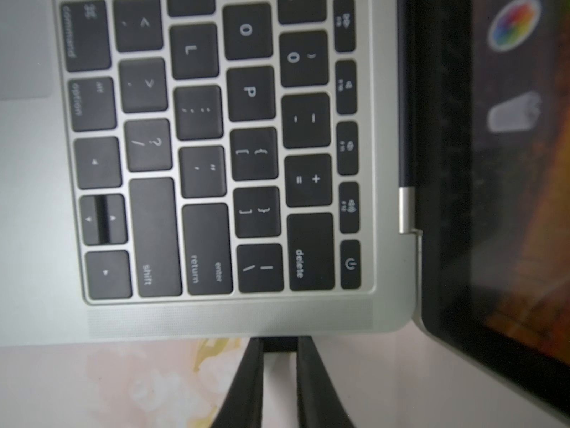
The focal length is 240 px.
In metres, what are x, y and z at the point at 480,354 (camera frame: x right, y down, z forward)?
(0.055, 0.037, 0.070)

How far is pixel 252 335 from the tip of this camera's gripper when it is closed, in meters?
0.014

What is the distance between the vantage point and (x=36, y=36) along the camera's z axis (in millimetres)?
78

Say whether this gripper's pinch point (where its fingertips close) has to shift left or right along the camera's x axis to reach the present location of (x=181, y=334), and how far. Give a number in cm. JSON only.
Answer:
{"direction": "left", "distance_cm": 3.6}

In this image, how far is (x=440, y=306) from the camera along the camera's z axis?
80 mm

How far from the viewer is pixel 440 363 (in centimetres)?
10.0

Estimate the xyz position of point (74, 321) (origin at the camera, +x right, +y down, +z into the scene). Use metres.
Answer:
(-0.079, 0.037, 0.088)

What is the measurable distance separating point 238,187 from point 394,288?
0.065 meters

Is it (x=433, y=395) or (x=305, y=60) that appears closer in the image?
(x=305, y=60)

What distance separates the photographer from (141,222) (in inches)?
3.32

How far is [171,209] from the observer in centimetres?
8.4

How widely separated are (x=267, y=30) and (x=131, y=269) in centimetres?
9.1

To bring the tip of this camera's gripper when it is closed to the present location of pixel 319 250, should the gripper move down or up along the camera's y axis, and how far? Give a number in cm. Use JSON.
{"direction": "up", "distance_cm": 3.7}

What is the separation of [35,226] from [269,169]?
0.088 metres

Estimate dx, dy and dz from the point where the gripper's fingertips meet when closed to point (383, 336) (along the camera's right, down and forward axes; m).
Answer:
(0.042, -0.003, 0.002)

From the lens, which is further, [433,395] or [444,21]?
[433,395]

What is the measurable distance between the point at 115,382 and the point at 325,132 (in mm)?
126

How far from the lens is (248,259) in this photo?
8.6 cm

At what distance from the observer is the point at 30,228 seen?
8.4 cm

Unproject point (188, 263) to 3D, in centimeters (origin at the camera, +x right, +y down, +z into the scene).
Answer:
(-3.5, 1.6, 8.6)

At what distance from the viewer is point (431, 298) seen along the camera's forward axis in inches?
3.26

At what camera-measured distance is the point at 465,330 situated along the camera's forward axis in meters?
0.073

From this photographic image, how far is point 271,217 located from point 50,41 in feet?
0.311

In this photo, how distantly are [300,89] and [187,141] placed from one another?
0.042m
